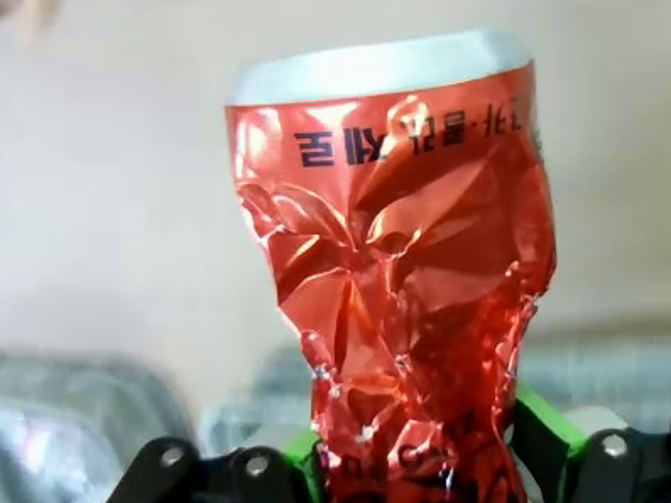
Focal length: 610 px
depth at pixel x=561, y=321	29 cm
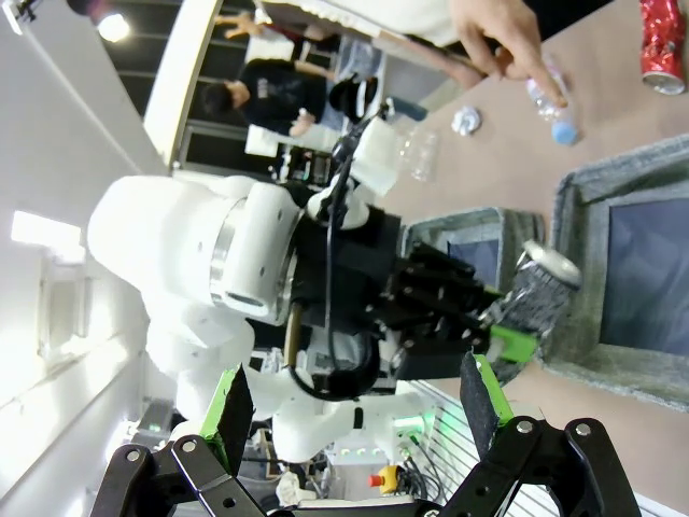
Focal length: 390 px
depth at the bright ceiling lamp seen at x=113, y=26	382 cm
